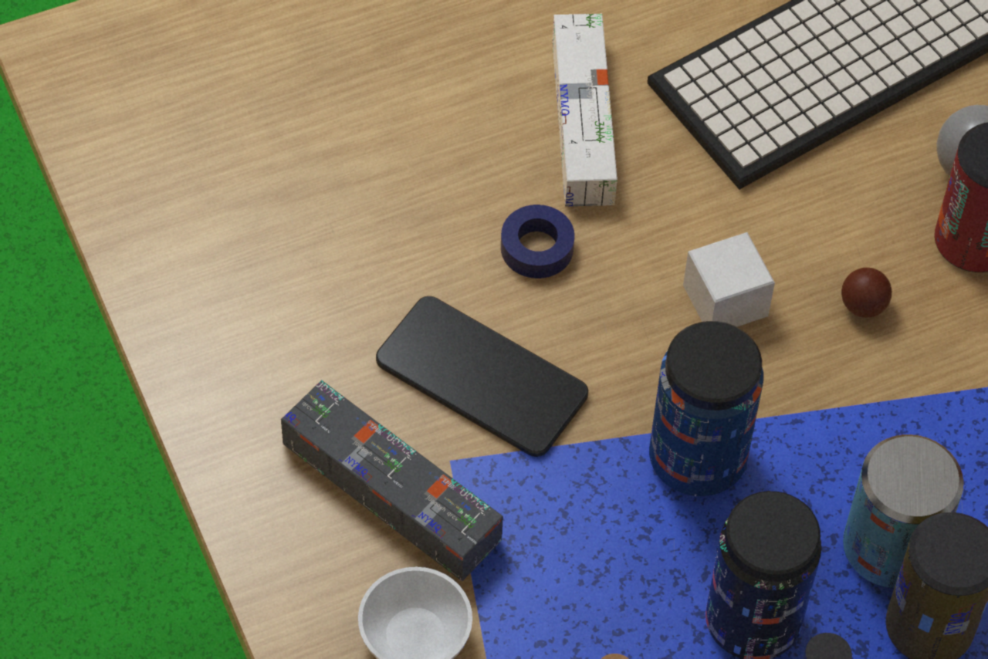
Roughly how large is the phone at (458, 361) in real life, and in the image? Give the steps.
Real size ≈ 15.8 cm
Opposite edges: (398, 326), (567, 425)
Apparent size = √((567 − 398)² + (425 − 326)²) = 196 px
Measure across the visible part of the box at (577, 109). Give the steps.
Real size ≈ 4.2 cm
Opposite edges: (558, 111), (610, 107)
Apparent size = √((610 − 558)² + (111 − 107)²) = 52 px
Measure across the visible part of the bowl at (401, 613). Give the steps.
Real size ≈ 8.2 cm
Opposite edges: (359, 613), (471, 613)
Apparent size = 471 − 359 = 112 px
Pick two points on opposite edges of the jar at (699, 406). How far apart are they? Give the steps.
Real size ≈ 7.4 cm
Opposite edges: (656, 398), (755, 418)
Apparent size = √((755 − 656)² + (418 − 398)²) = 101 px
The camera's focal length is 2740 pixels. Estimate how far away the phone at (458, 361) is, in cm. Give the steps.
Distance = focal length × real size ÷ apparent size = 2740 × 15.8 ÷ 196 = 220.9 cm
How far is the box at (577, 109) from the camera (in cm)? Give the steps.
Distance = focal length × real size ÷ apparent size = 2740 × 4.2 ÷ 52 = 221.3 cm
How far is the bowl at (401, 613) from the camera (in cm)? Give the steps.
Distance = focal length × real size ÷ apparent size = 2740 × 8.2 ÷ 112 = 200.6 cm
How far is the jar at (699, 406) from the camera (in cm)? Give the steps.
Distance = focal length × real size ÷ apparent size = 2740 × 7.4 ÷ 101 = 200.8 cm
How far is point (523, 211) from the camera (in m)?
2.203
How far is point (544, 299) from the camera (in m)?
2.181
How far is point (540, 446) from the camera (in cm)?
209.9
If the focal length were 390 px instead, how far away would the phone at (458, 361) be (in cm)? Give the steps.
Distance = focal length × real size ÷ apparent size = 390 × 15.8 ÷ 196 = 31.4 cm
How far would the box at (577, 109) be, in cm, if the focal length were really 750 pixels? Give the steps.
Distance = focal length × real size ÷ apparent size = 750 × 4.2 ÷ 52 = 60.6 cm
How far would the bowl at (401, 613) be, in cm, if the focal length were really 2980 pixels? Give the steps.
Distance = focal length × real size ÷ apparent size = 2980 × 8.2 ÷ 112 = 218.2 cm
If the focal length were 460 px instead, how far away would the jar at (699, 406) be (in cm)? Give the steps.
Distance = focal length × real size ÷ apparent size = 460 × 7.4 ÷ 101 = 33.7 cm
